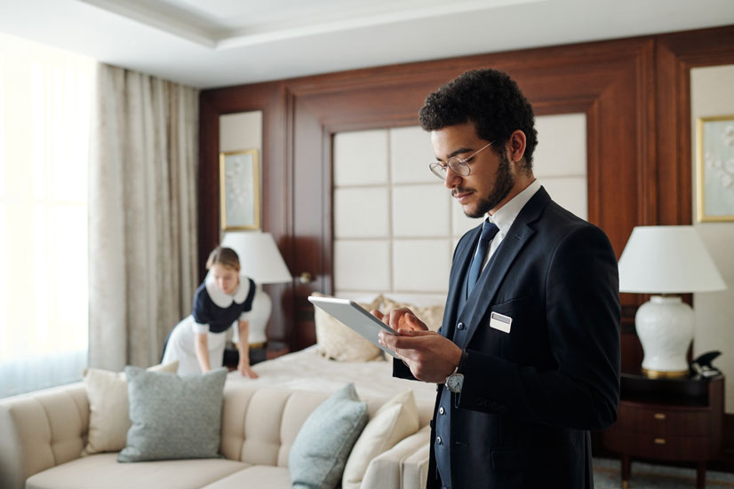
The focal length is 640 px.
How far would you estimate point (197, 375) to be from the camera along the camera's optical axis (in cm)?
295

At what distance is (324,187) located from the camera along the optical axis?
495cm

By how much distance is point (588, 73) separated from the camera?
13.7 feet

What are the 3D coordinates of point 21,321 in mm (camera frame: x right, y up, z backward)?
(-2161, -484, -4012)

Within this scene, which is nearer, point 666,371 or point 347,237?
point 666,371

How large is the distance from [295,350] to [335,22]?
250 cm

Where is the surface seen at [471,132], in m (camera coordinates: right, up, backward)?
(0.21, 0.22, -1.26)

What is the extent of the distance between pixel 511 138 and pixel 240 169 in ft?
13.8

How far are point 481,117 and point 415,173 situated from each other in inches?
134

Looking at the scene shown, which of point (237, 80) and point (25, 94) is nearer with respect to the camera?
point (25, 94)

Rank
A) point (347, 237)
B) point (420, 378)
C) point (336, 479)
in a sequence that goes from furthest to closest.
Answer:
point (347, 237), point (336, 479), point (420, 378)

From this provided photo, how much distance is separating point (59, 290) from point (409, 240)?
242 centimetres

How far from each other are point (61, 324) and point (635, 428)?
3.62 m

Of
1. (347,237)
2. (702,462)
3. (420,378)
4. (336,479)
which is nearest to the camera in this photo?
(420,378)

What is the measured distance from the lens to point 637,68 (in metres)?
4.05

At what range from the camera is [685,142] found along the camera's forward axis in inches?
156

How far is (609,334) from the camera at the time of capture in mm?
1092

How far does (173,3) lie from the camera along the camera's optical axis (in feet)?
12.8

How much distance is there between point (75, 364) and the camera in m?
4.37

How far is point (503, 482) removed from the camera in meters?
1.17

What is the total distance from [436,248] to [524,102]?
332 centimetres

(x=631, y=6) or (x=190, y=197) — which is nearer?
(x=631, y=6)

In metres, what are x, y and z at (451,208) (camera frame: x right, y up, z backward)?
(0.60, 0.26, -4.55)
